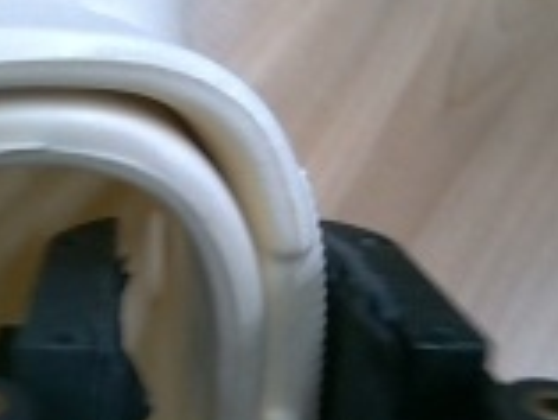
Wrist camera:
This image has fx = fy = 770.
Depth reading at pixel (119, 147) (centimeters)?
8 cm
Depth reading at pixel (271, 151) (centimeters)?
9 cm
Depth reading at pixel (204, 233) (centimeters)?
9 cm
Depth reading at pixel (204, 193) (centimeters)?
9 cm
